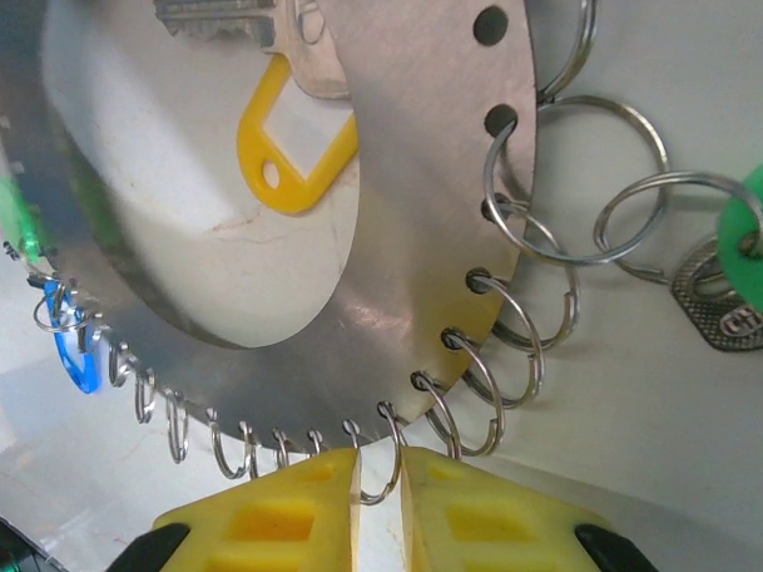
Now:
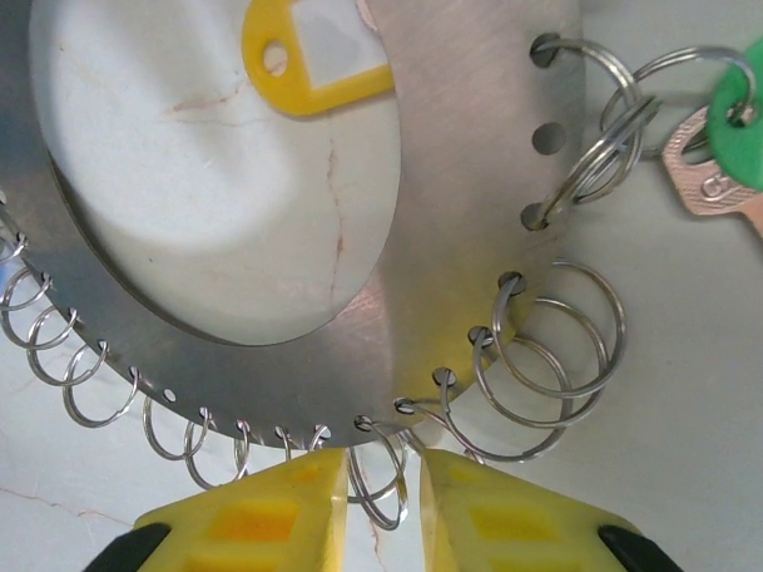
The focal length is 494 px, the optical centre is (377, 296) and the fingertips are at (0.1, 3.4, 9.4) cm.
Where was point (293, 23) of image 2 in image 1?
[269, 138]
